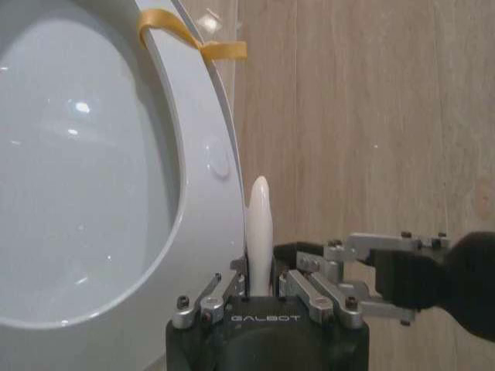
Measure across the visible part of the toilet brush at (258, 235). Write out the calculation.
Real size ~ 2.1 cm
Edges: (246, 236), (272, 235)
Apparent size = sqrt((272 - 246)**2 + (236 - 235)**2) = 26 px
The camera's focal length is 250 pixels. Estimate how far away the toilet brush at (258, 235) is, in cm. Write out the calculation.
Depth = focal length * real size / apparent size = 250 * 2.1 / 26 = 20.2 cm
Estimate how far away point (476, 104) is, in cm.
40.3
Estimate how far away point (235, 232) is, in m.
0.30
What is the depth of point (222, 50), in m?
0.37
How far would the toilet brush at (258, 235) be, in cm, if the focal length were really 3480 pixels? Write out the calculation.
Depth = focal length * real size / apparent size = 3480 * 2.1 / 26 = 281.1 cm
